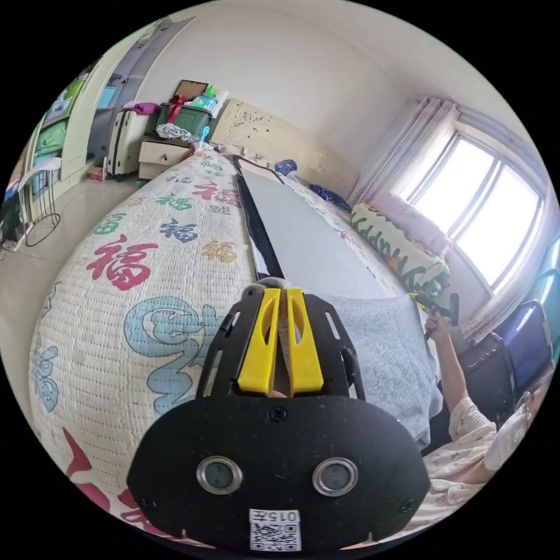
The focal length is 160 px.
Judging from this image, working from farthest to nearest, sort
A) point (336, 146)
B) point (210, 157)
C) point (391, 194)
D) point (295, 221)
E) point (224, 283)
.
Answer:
point (336, 146) → point (391, 194) → point (210, 157) → point (295, 221) → point (224, 283)

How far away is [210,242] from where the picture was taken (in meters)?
0.405

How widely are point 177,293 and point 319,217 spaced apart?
1069mm

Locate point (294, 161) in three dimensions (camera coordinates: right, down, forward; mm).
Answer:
(175, -1954, 2150)

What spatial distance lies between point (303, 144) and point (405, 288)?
2471mm

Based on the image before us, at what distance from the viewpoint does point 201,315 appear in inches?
10.60

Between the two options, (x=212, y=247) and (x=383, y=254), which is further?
(x=383, y=254)

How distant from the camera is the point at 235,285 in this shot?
35.4cm

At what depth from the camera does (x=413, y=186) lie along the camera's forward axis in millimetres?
1775

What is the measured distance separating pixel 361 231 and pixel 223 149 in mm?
1879

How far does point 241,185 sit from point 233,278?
2.527 ft

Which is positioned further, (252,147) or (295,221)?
(252,147)

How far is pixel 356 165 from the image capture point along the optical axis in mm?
2376

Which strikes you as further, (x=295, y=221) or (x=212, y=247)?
(x=295, y=221)

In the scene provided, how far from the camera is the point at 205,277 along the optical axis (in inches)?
12.85

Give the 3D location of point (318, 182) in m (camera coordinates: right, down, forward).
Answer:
(0.598, -1.795, 2.480)

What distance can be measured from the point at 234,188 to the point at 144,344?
0.889 m

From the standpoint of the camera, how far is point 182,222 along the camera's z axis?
16.27 inches

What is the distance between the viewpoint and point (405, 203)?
1.398 m

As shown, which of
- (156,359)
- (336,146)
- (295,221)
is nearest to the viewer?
(156,359)

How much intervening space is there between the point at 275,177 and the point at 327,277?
163.4cm

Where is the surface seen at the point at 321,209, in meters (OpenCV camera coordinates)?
(0.370, -0.740, 1.472)

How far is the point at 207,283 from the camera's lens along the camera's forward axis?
1.051 feet
